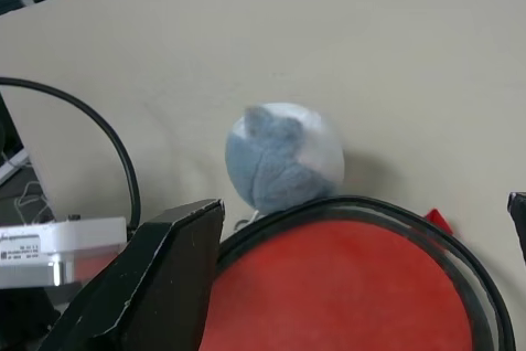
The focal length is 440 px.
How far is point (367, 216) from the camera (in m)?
0.268
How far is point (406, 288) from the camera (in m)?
0.238
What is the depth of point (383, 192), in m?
0.290
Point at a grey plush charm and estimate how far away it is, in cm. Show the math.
Location: (285, 161)
Edges: (227, 171), (337, 136)
Apparent size = √((337 − 227)² + (171 − 136)²) = 115 px
Physical size ≈ 7.2 cm
Distance from the camera = focal length × physical size ÷ apparent size = 440 × 7.2 ÷ 115 = 27.5 cm
